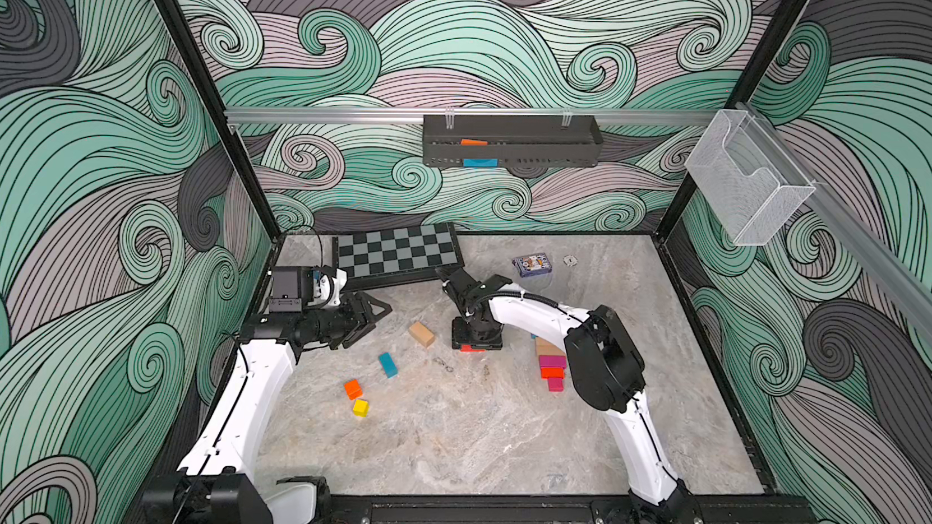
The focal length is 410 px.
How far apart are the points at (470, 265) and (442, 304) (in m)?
0.158
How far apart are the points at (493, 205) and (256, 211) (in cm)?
68.8
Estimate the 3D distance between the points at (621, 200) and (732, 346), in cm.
47.7
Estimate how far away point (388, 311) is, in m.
0.770
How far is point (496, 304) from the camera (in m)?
0.712
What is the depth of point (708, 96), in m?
0.949
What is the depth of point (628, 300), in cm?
108.8
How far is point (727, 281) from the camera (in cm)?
99.9
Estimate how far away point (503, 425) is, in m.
0.869
